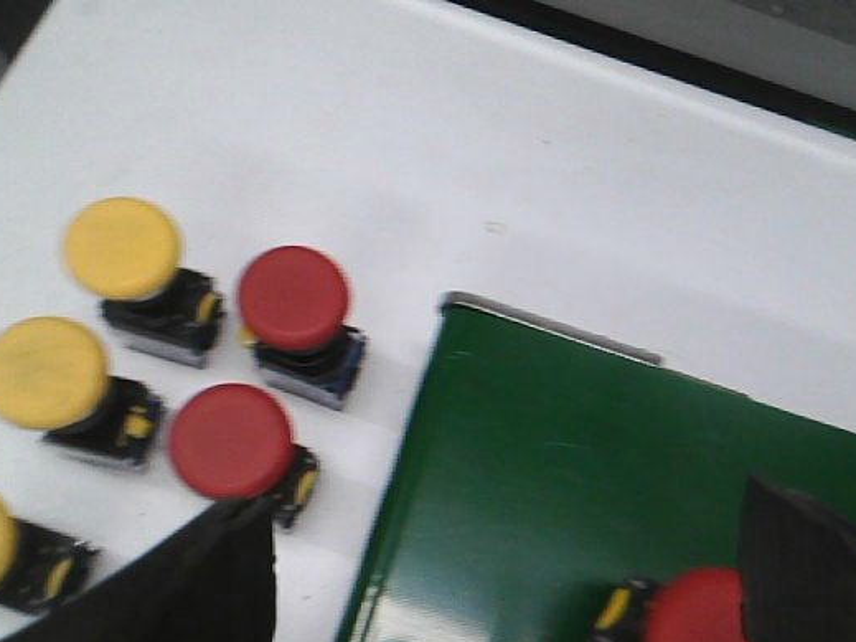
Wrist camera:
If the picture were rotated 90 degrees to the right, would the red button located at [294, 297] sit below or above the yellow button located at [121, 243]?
below
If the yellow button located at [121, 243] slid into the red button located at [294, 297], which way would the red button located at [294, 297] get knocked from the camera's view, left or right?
right
